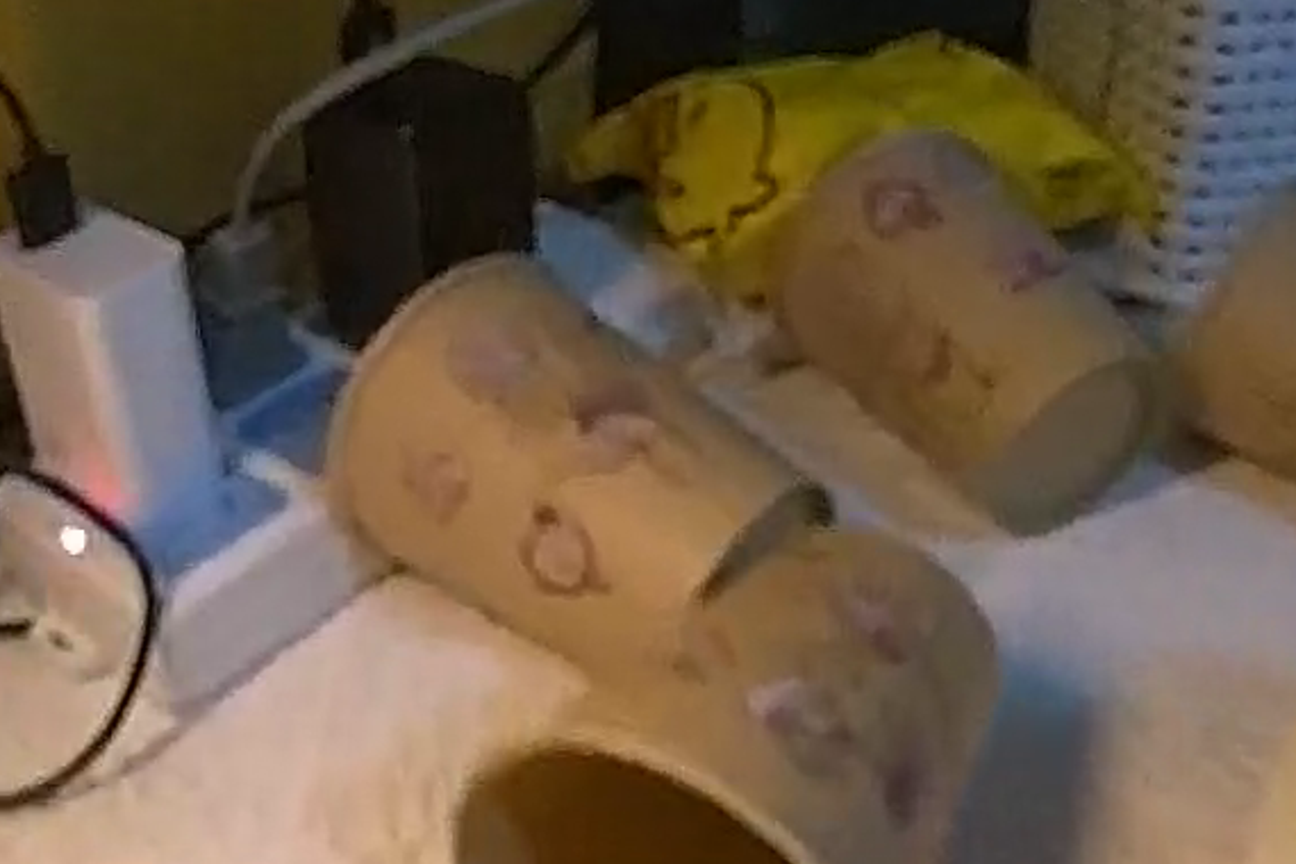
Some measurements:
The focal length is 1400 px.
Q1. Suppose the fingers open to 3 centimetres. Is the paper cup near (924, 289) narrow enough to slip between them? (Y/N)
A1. N

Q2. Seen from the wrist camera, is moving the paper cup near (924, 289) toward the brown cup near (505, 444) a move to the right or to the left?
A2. left

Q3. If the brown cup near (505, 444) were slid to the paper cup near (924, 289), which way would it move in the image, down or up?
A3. up

